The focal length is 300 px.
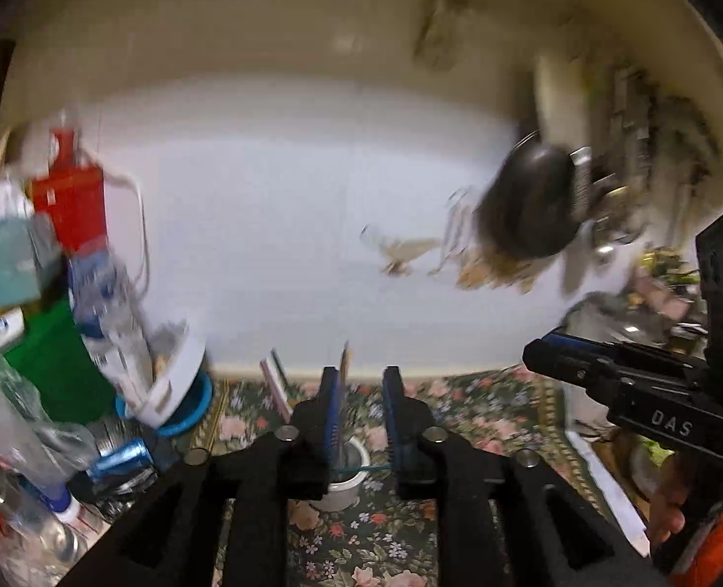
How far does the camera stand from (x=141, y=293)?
44.0 cm

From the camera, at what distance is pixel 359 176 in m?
0.418

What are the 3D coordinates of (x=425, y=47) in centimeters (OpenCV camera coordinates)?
(9.0, -35.2, 31.5)

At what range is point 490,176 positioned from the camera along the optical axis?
0.441m

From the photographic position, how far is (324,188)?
1.376ft

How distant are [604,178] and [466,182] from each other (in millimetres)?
270

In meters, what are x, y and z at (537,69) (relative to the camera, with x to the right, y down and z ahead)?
(0.270, -0.349, 0.307)

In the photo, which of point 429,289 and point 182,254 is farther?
point 429,289

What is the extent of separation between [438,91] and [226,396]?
637 millimetres

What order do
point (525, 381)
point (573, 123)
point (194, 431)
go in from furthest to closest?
point (525, 381) → point (194, 431) → point (573, 123)

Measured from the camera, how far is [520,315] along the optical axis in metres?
0.581

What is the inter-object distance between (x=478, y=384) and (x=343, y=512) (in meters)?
0.378

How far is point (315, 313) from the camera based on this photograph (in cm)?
50.9

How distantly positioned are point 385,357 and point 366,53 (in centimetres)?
53.1

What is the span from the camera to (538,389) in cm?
52.4

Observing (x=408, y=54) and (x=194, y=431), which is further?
(x=194, y=431)

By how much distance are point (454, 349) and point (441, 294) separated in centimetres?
13.6

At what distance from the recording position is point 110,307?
0.981 feet

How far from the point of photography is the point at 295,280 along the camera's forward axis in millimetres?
477

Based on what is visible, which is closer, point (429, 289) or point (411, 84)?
point (411, 84)

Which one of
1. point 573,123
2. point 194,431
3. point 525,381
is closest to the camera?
point 573,123

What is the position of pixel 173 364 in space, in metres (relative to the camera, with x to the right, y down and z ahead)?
(-0.257, 0.095, 0.345)

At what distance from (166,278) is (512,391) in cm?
70.3
